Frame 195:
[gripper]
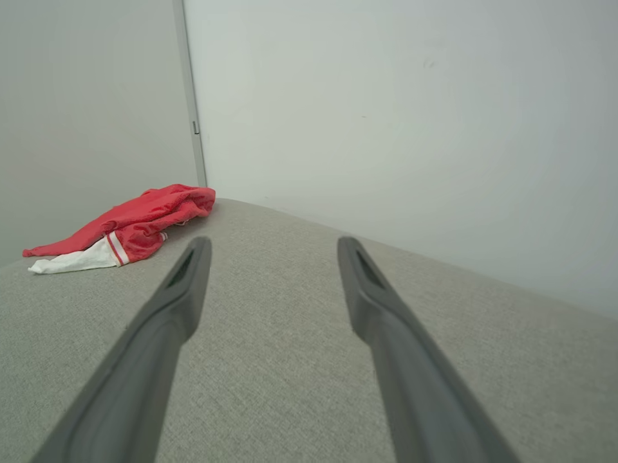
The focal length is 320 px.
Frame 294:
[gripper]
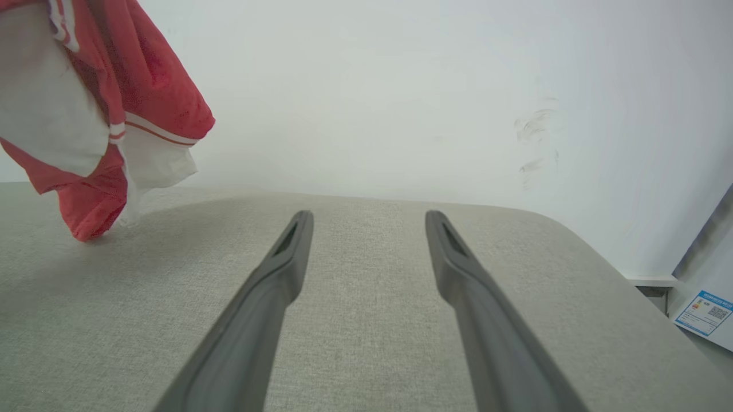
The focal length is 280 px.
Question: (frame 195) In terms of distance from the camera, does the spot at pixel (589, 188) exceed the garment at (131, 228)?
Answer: yes

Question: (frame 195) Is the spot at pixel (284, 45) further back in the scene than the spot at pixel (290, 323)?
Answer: yes

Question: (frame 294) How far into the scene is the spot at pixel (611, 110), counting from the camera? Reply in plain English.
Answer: Looking through the camera, the spot at pixel (611, 110) is about 22.2in away.

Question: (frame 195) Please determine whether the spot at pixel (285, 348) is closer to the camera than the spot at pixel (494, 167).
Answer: yes

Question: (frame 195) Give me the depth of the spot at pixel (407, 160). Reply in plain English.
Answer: The camera sees the spot at pixel (407, 160) at a depth of 23.6in.

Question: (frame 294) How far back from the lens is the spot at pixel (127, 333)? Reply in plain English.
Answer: The camera sees the spot at pixel (127, 333) at a depth of 8.3in.

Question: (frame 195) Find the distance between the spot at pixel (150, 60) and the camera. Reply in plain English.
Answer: The spot at pixel (150, 60) is at a depth of 29.7in.

